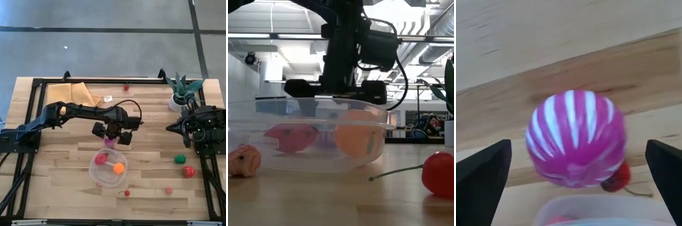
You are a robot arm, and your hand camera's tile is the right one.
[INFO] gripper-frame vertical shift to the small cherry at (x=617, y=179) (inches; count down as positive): 1.1
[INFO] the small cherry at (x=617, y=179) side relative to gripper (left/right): right
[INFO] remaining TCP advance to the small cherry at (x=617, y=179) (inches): 0.5
